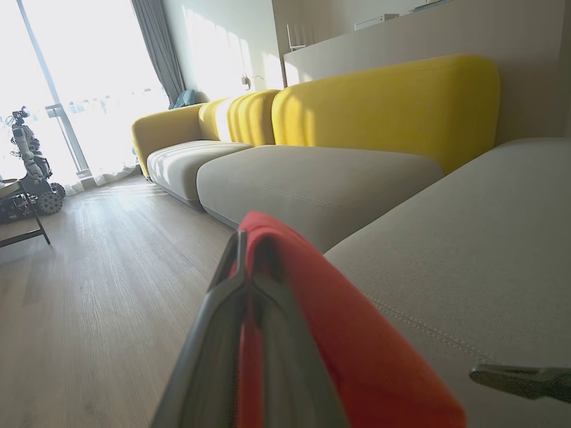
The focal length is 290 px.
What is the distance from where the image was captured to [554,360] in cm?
35.4

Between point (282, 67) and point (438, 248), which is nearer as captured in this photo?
point (438, 248)

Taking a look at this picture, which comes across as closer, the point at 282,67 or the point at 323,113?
the point at 323,113

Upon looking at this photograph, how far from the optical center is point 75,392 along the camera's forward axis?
786mm

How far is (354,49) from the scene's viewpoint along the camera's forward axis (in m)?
1.61

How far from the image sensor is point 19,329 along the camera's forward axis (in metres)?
1.07

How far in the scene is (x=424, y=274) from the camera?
1.633 feet

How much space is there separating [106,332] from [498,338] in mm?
1139

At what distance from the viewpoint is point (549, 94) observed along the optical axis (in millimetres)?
1066

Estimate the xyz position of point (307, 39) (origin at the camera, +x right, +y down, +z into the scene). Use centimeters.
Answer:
(17.0, -135.7, 222.1)

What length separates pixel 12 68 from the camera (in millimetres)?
2647

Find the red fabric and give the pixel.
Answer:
(354, 345)

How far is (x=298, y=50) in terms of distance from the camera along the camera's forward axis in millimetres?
1946

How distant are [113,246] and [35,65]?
268.8 centimetres

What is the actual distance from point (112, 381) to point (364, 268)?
80.5cm

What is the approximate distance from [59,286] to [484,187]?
1.77 meters

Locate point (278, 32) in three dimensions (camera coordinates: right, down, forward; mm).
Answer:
(-52, -1337, 2079)

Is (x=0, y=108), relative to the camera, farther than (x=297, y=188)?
Yes
